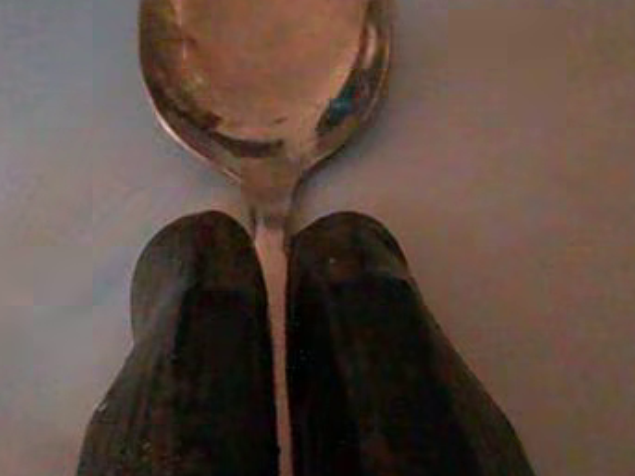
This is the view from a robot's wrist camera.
Guess how far the metal spoon located at (267, 6) is from the lens.

0.122 m.

Is the point at (113, 191) more remote from the camera than the point at (350, 363)? Return a boolean.

True

Distance from the metal spoon located at (267, 6) to the point at (100, 126)?

0.034 m.

How far away does the point at (63, 339) sit from the point where this was shot?

0.105 m.

Pick the farther one: the point at (6, 469) or the point at (100, 126).

The point at (100, 126).

